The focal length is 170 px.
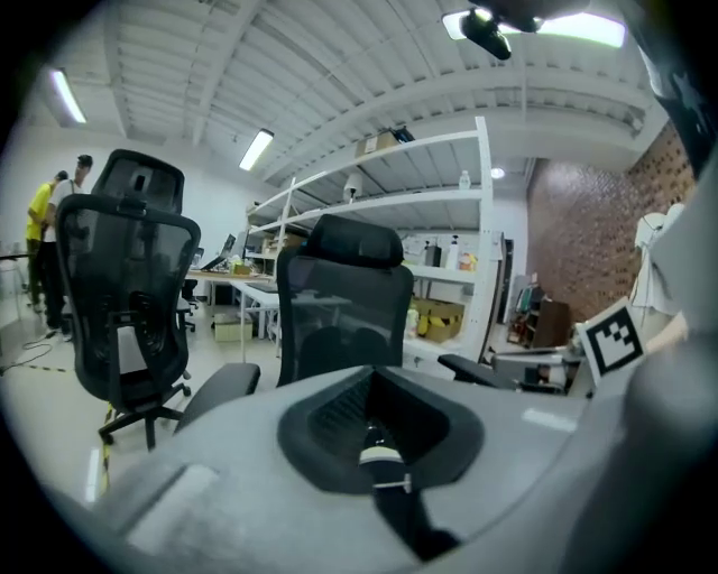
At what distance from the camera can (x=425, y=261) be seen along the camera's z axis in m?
0.881

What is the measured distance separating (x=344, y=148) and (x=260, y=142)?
1134 mm

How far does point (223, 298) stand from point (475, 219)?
364.0 cm

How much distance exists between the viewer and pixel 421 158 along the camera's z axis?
0.968 m

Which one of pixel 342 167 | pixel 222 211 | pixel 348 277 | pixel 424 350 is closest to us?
pixel 348 277

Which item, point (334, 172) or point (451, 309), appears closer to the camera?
point (451, 309)

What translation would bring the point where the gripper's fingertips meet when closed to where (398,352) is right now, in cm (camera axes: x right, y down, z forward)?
(11.0, 19.5, 47.4)

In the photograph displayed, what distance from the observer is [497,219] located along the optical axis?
3.516 meters

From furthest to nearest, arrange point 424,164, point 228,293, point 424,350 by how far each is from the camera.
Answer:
point 228,293 > point 424,164 > point 424,350

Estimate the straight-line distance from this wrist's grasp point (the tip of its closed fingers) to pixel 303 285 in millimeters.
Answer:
456

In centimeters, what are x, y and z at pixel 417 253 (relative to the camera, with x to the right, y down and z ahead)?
(75.5, -45.3, 239.7)

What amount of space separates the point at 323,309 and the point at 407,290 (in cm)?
32.0

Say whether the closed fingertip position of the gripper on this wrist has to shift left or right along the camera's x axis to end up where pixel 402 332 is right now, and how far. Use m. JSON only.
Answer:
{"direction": "right", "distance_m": 0.123}

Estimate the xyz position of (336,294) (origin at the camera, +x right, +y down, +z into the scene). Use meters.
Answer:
(-0.100, 0.032, 0.548)

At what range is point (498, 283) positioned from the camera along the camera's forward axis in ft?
5.549

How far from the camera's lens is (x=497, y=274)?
5.583 feet

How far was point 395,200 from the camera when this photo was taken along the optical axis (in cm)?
90.5

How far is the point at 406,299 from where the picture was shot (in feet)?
2.060

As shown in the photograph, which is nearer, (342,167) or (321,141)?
(342,167)

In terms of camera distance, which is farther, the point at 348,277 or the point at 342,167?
the point at 342,167

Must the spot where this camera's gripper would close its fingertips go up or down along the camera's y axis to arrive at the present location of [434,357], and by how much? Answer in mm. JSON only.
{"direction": "down", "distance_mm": 294}

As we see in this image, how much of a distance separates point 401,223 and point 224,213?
291.4cm

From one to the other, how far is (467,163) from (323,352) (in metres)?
1.363

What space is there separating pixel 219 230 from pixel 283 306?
2.969 m

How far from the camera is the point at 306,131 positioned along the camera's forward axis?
1708 millimetres

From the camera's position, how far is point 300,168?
258.5cm

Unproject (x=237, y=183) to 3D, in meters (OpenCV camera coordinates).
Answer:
(-2.282, -1.798, 2.287)
